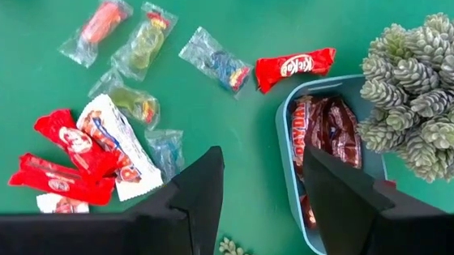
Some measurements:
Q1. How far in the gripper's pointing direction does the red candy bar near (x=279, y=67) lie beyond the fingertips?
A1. Approx. 171 millimetres.

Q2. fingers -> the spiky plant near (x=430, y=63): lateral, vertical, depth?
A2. Right: 131 millimetres; up: 25 millimetres; forward: 99 millimetres.

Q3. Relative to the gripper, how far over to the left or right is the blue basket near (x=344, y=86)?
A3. Right: 93 millimetres.

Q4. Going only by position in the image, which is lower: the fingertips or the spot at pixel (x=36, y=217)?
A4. The spot at pixel (x=36, y=217).

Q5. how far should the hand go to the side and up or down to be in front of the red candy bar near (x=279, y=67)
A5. Right: 31 millimetres; up: 10 millimetres.

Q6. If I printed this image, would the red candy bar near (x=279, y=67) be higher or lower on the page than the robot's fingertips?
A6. Higher.

